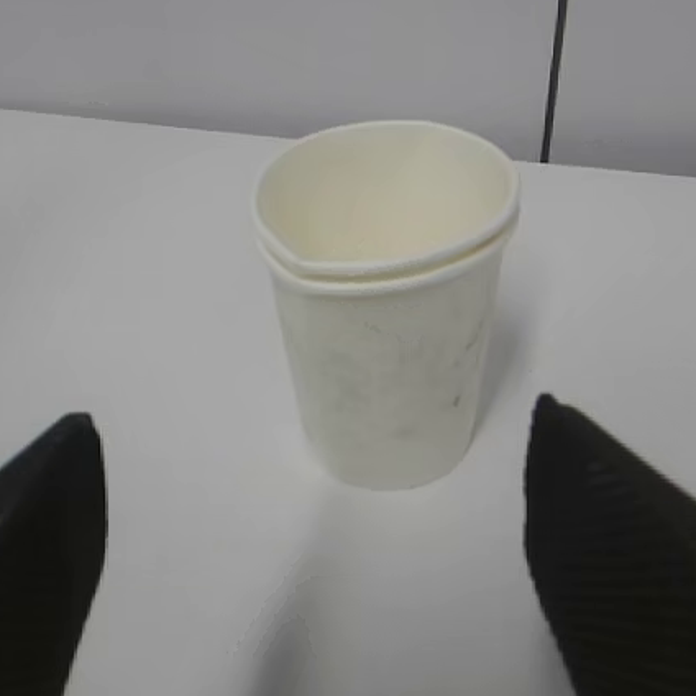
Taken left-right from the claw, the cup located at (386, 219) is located 1.0 in to the right.
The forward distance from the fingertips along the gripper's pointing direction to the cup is 5.1 in.
